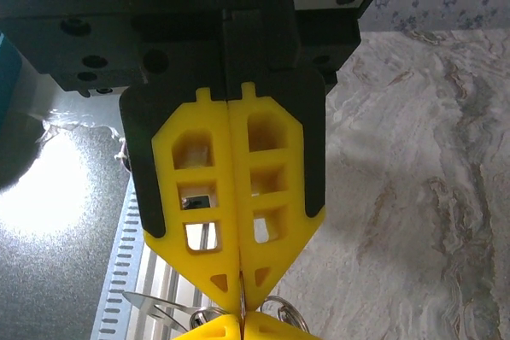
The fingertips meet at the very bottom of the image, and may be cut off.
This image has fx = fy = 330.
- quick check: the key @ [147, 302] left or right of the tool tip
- Left.
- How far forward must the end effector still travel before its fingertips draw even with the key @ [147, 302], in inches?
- Approximately 9 inches.
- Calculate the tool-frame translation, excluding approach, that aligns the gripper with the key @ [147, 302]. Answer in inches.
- 4 inches left and 7 inches down.
